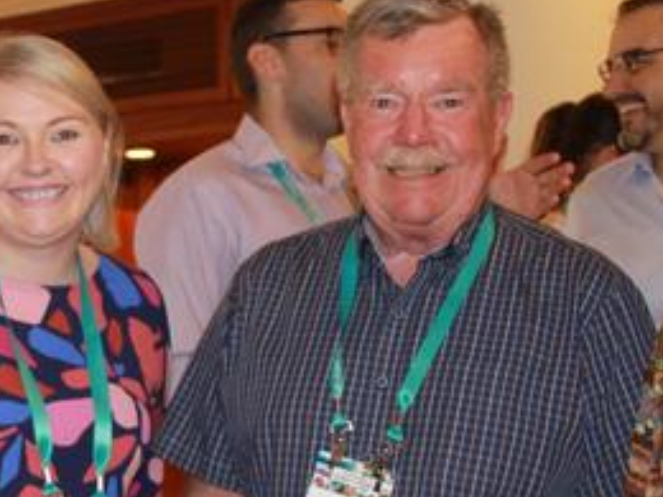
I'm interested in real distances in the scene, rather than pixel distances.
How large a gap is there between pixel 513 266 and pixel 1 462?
717 millimetres

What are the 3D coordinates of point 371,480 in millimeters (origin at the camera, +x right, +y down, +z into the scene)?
(50, 294, 2191)

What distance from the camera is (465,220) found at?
91.1 inches

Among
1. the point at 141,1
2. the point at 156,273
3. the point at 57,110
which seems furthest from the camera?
the point at 141,1

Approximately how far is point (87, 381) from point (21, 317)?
4.6 inches

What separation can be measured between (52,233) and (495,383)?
60 cm

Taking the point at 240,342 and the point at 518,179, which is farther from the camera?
the point at 518,179

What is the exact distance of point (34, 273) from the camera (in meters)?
2.23

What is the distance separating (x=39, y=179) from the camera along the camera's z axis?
7.15ft

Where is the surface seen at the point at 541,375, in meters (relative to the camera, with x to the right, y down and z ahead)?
(0.27, 0.16, 2.23)

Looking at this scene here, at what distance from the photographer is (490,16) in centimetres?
241

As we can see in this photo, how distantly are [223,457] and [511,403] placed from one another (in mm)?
424

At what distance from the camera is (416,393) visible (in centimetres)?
222

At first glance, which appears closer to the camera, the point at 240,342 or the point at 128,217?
the point at 240,342

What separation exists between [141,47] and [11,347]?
715cm

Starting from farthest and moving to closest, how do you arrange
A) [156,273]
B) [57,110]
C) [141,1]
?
1. [141,1]
2. [156,273]
3. [57,110]

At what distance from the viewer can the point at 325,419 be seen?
2.25 metres

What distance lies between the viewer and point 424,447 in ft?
7.23

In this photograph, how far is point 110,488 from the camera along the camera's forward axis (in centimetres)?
218

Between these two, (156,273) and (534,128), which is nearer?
(156,273)

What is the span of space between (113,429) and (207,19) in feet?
22.4

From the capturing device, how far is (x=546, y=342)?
2.24m

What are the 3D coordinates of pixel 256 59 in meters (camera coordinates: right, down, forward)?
(-0.16, -0.39, 3.59)
